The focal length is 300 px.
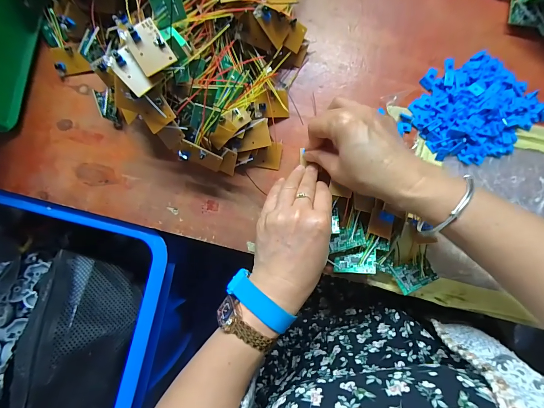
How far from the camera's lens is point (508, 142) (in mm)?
335

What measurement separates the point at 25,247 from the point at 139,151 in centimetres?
30.2

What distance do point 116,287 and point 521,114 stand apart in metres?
0.561

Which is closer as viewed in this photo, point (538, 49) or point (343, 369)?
point (343, 369)

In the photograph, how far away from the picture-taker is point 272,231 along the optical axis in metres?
0.278

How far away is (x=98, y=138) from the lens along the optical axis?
1.242ft

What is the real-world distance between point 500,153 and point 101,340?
1.742 feet

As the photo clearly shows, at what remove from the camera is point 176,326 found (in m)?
0.493

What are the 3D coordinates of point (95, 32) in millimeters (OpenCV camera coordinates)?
(-194, -188, 328)

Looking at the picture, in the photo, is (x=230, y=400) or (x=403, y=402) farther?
(x=230, y=400)

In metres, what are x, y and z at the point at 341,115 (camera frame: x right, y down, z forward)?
(0.063, -0.079, 0.268)

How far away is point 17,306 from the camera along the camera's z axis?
47.7 cm

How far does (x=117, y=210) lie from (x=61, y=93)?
17.6 cm

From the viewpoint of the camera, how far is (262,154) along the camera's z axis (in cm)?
35.2

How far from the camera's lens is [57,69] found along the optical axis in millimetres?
381

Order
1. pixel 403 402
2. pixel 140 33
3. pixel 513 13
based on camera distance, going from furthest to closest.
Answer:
pixel 513 13 > pixel 140 33 > pixel 403 402

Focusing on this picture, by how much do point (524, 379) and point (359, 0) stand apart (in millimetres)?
425

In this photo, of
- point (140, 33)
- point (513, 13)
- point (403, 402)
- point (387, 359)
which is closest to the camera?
point (403, 402)

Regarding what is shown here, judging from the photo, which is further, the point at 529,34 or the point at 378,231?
the point at 529,34

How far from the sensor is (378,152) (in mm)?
258

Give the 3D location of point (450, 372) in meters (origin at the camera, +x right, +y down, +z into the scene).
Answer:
(0.128, 0.121, 0.214)

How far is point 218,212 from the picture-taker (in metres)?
0.355

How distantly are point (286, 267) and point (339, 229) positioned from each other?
92mm
